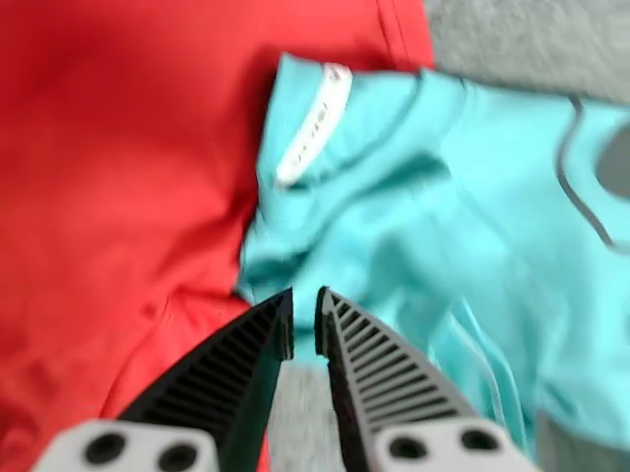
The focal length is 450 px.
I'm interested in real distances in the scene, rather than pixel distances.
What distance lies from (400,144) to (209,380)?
0.128 meters

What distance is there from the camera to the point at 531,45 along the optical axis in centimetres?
19.3

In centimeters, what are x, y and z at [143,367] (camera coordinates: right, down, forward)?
(-7.4, 6.1, 20.2)

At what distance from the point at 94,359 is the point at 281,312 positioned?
0.119 meters

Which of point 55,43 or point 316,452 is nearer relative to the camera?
point 55,43

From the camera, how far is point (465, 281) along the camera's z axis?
21.1 centimetres

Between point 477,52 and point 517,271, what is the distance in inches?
3.97

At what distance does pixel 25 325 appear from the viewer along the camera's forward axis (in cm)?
19.0

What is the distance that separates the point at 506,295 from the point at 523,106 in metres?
0.086

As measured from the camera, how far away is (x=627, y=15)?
189mm

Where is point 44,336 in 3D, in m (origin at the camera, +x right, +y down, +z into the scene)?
(-0.112, 0.045, 0.192)

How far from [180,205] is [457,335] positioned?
140mm

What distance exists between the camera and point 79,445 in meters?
0.071

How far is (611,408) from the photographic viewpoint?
0.695 ft

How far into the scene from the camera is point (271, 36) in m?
0.172

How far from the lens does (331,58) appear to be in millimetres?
176

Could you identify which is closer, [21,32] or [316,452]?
[21,32]

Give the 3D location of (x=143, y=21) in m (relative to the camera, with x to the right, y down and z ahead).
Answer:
(-0.060, -0.077, 0.165)

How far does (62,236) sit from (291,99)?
0.349 feet

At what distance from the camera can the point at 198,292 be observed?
0.634ft
